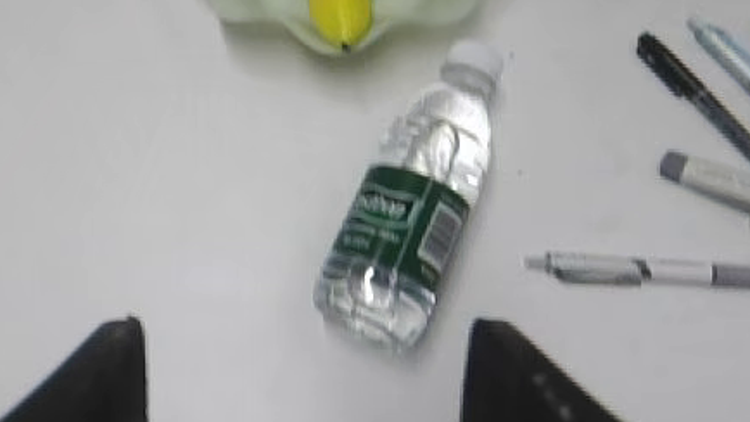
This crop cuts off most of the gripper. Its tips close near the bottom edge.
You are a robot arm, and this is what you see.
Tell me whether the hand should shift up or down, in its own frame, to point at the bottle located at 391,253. down
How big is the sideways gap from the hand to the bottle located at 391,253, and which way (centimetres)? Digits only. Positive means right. 5.1
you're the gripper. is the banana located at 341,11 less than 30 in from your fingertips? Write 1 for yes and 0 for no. 1
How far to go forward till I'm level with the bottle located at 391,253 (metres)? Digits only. 0.283
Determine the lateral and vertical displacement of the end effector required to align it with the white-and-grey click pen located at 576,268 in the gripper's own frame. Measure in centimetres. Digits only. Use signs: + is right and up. [15.6, -15.2]
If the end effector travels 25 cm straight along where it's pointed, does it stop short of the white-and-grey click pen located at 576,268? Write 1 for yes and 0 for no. 1
